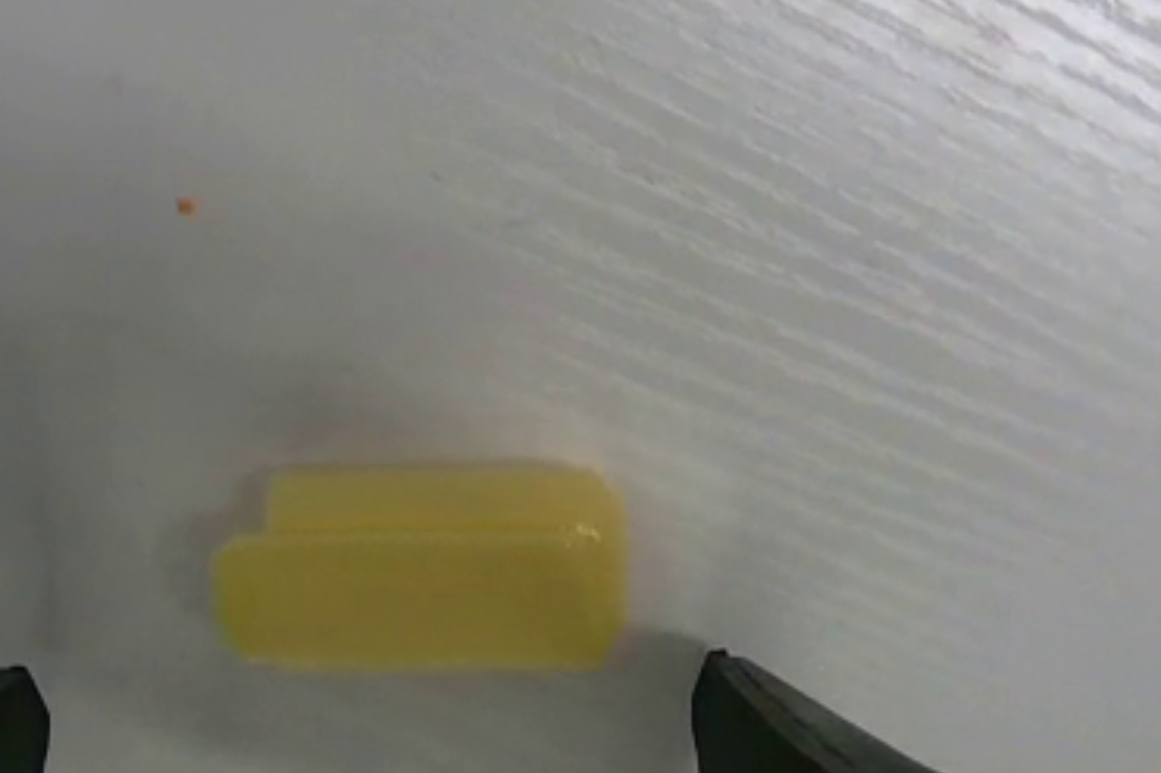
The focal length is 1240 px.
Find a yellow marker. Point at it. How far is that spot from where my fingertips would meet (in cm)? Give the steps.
Where the fingertips would meet: pixel (366, 692), depth ~ 14.9 cm
Yellow marker: pixel (489, 568), depth ~ 13.8 cm
Forward = object depth - fingertip depth = 13.8 - 14.9 = -1.1 cm
Right of the fingertips ~ 1.4 cm
Down from the fingertips ~ -1.5 cm
Total distance = sqrt(forward**2 + right**2 + down**2) = sqrt((-1.1)**2 + 1.4**2 + (-1.5)**2) = 2.3 cm
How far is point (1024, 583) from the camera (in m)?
0.146
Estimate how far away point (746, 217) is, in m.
0.135
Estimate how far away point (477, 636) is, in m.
0.141
